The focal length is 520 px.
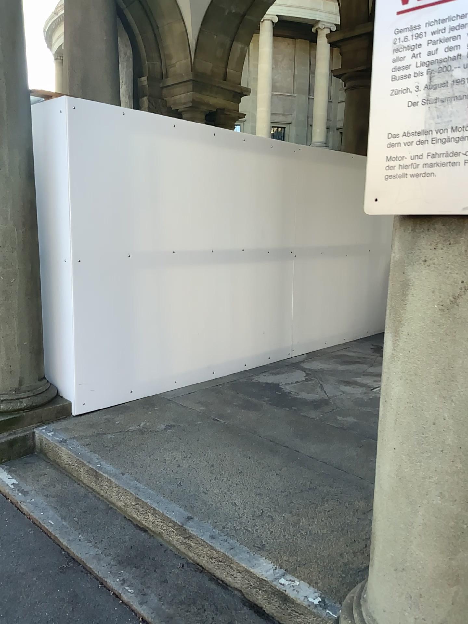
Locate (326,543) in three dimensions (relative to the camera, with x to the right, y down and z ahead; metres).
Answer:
(0.40, 1.02, 2.22)

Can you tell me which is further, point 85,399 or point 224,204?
point 224,204

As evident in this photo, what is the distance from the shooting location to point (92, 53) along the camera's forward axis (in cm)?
354

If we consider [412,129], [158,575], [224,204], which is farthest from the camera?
[224,204]

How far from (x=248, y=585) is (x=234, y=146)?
3.37 metres

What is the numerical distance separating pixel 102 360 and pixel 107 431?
0.56 meters

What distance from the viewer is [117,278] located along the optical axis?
3.70 meters

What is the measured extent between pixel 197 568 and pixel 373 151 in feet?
6.24

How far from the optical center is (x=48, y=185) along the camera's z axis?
11.4 feet

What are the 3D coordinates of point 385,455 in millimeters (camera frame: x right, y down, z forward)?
(410, 406, 1394)

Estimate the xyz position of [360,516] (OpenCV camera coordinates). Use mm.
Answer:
(595, 986, 2412)

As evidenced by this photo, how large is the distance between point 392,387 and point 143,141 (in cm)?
291

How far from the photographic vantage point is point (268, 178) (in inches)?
187

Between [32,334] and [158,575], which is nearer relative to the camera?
[158,575]

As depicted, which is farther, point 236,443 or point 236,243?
point 236,243

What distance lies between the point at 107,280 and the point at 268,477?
5.79 feet

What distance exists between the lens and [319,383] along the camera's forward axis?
4.40 m

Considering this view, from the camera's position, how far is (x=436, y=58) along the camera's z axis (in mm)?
1142

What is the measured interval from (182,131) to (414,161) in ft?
10.0

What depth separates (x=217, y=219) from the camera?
432cm

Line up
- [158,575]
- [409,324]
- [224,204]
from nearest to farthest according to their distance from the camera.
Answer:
1. [409,324]
2. [158,575]
3. [224,204]

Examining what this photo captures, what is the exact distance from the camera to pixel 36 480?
302 centimetres

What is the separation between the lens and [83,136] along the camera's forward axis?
133 inches
